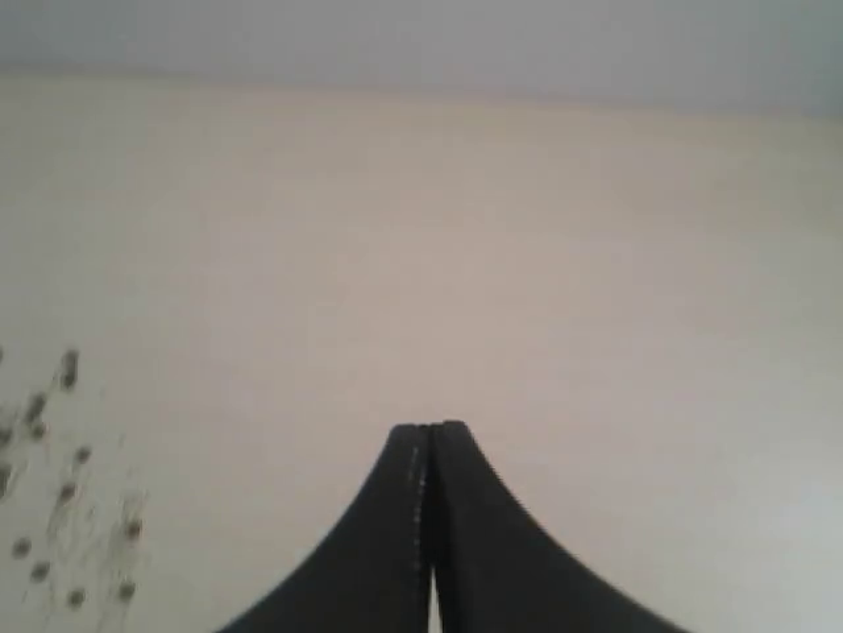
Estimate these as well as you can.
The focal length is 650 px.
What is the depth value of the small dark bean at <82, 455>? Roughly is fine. about 42 centimetres
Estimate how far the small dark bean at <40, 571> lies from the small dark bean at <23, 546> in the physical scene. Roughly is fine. about 2 centimetres
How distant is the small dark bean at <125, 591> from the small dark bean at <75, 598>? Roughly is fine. about 3 centimetres
